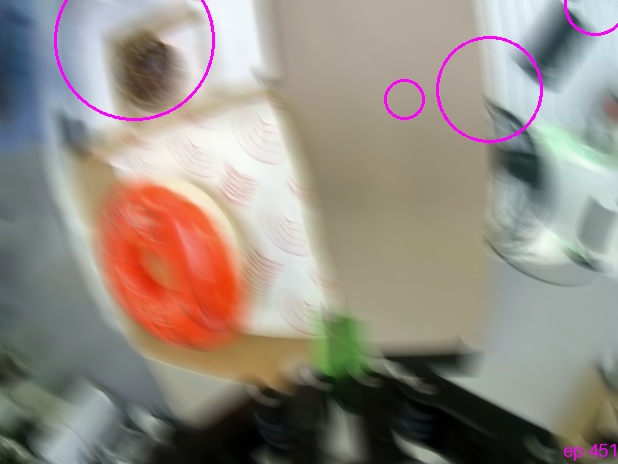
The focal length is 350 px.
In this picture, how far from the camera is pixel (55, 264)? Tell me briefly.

Around 200.2 cm.

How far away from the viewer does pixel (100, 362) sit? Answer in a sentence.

I'd estimate 232.6 cm.

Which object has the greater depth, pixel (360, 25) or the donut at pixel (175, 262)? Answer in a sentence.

That's pixel (360, 25).

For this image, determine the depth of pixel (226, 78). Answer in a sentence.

The camera is 38.9 cm from pixel (226, 78).

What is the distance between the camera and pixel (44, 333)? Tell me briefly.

245.6 cm, roughly.

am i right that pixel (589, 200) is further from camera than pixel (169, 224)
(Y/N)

Y.

